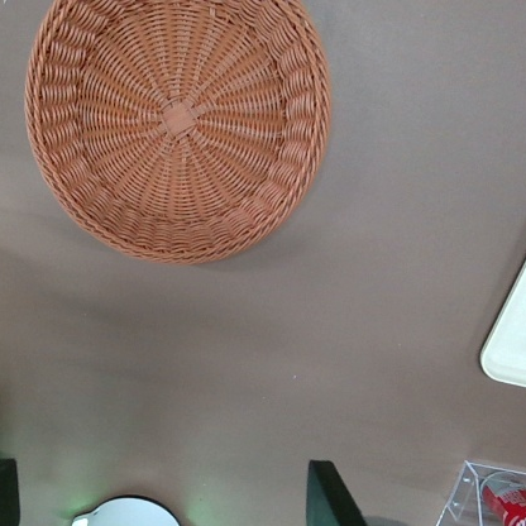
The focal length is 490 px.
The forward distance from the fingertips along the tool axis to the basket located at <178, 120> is 15 in.
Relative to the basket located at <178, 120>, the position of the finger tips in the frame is lower.
